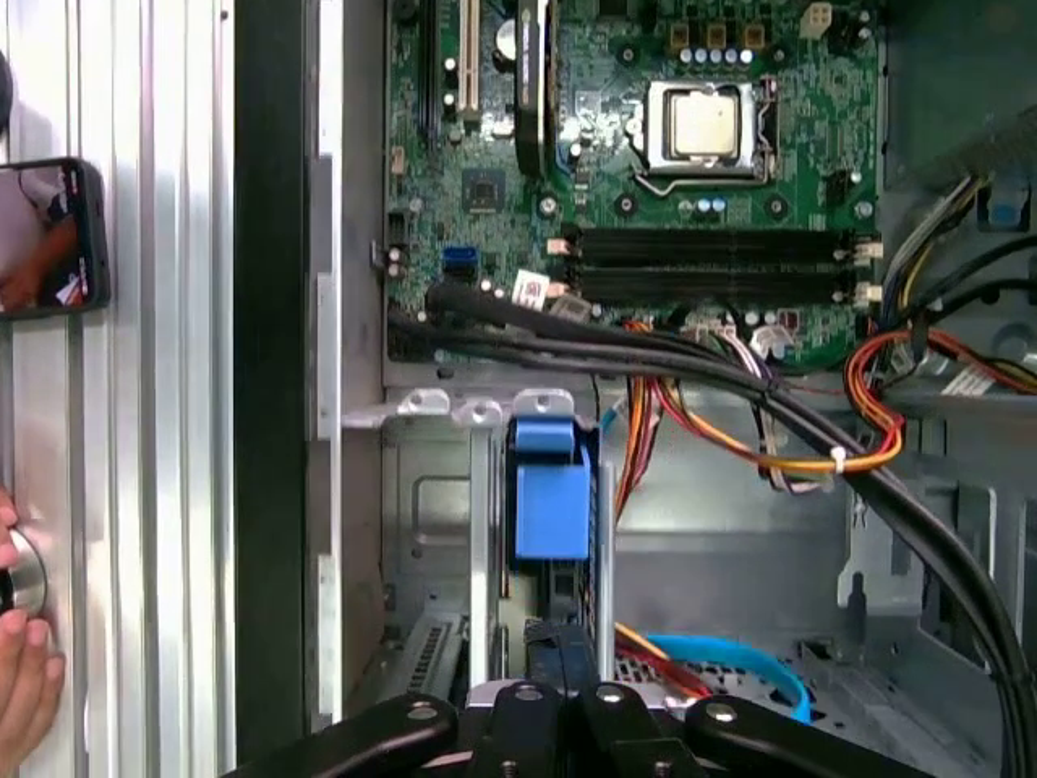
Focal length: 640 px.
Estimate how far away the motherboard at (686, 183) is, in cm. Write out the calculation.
Real size ≈ 24.6 cm
Endpoints: (386, 183), (875, 183)
Size in the image = 875 - 386 = 489 px
Distance from the camera = focal length · real size / size in the image = 640 · 24.6 / 489 = 32.2 cm
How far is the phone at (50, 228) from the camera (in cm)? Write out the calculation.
Real size ≈ 7.9 cm
Endpoints: (47, 160), (56, 314)
Size in the image = √((56 - 47)² + (314 - 160)²) = 154 px
Distance from the camera = focal length · real size / size in the image = 640 · 7.9 / 154 = 32.8 cm
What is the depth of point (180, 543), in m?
0.346
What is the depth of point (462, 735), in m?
0.107
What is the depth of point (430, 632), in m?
0.315
